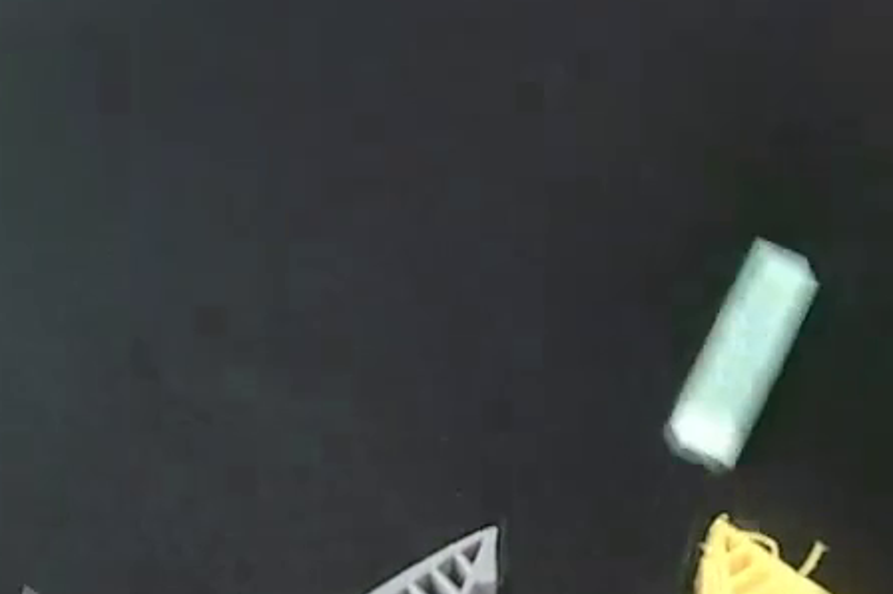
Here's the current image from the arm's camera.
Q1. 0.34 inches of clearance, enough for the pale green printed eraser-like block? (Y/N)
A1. N

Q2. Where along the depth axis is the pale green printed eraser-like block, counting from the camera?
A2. 9.7 inches

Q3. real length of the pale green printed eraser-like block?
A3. 2.5 inches

